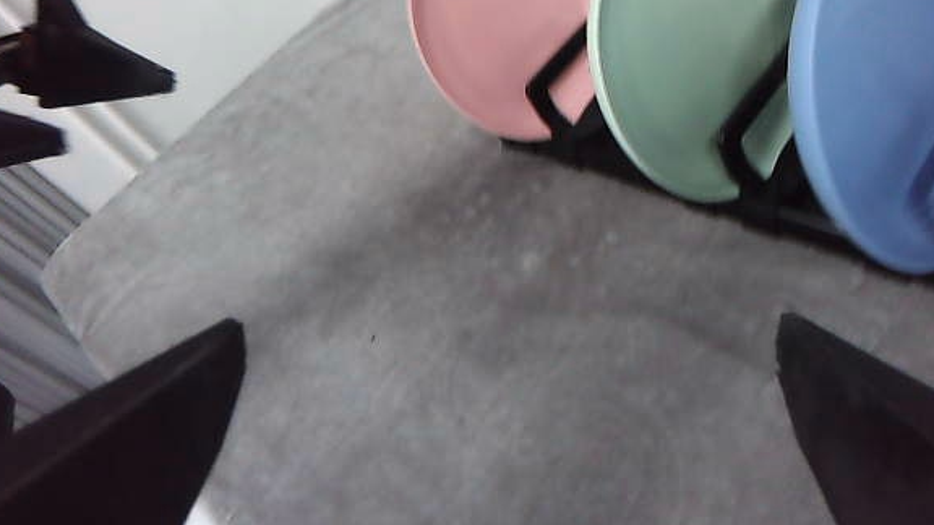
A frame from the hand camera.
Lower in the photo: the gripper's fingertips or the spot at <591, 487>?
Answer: The spot at <591, 487>.
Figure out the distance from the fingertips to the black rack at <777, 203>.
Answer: About 35.9 cm.
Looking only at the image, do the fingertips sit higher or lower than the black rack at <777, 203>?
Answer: Lower.
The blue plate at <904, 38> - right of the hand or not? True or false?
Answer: True.
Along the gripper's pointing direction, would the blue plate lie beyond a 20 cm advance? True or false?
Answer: True.
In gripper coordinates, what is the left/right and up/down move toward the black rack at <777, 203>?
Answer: 16.1 cm right, 11.0 cm down.
